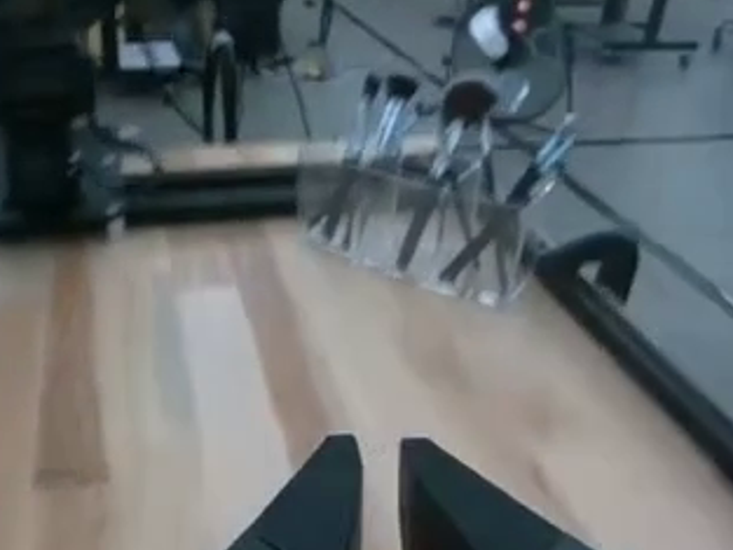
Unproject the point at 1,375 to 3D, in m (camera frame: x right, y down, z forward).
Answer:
(-0.218, 0.060, 0.433)

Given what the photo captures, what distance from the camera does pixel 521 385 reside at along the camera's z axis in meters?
0.474

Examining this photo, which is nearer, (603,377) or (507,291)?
(603,377)

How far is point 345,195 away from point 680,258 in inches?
88.93

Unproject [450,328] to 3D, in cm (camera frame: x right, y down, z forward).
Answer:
(5.6, 3.7, 52.0)

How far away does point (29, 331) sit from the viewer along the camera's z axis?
18.75 inches

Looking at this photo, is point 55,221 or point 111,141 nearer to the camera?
point 55,221

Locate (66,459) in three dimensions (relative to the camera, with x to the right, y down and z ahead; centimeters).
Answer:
(-15.7, 9.6, 37.9)

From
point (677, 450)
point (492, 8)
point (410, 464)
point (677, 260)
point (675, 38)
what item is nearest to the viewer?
point (410, 464)

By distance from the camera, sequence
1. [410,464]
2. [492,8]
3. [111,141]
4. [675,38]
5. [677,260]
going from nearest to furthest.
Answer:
1. [410,464]
2. [111,141]
3. [677,260]
4. [492,8]
5. [675,38]

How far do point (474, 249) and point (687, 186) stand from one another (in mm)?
2882

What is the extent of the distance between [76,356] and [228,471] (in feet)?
0.458

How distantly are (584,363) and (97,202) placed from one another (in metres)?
0.381

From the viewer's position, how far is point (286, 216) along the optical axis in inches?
25.63

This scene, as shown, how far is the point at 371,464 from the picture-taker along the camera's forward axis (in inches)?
15.69

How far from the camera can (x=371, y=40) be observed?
13.266 feet

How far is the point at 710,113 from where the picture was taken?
3.958 metres

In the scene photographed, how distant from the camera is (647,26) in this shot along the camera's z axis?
4.711 metres

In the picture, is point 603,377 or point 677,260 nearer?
point 603,377

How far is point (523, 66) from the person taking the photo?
3.527m

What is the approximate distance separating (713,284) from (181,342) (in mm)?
2313

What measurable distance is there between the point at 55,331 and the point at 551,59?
3524 millimetres

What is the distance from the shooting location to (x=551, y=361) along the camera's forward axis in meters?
0.497
